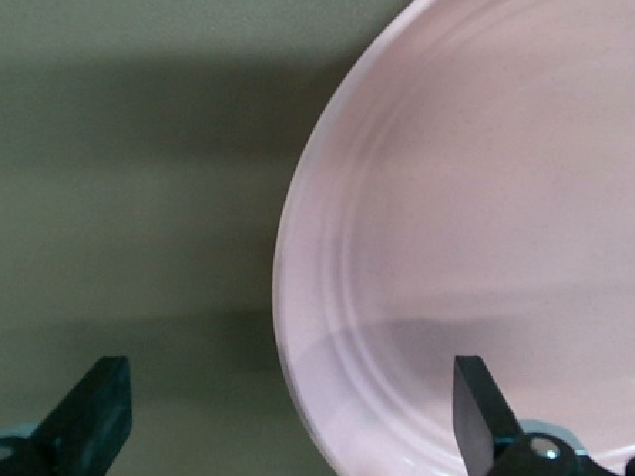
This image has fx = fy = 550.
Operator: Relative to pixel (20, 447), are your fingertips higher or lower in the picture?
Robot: higher
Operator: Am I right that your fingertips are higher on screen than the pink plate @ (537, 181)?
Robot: no
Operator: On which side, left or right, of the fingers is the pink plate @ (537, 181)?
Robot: right
